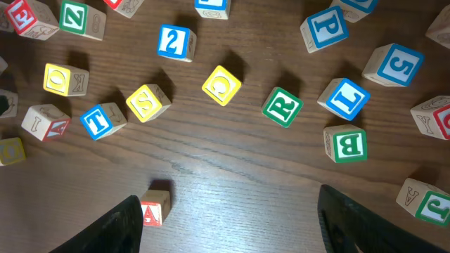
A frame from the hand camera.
best vertical move in the frame to get away from the cube at (x=324, y=30): down
Horizontally, the gripper falls on this side of the cube at (x=324, y=30) in the photo: left
the on-screen vertical direction for getting the cube at (x=324, y=30) to the block at (x=344, y=98) is down
With the camera unmoved, the horizontal direction the block at (x=344, y=98) must move in to be centred is left.
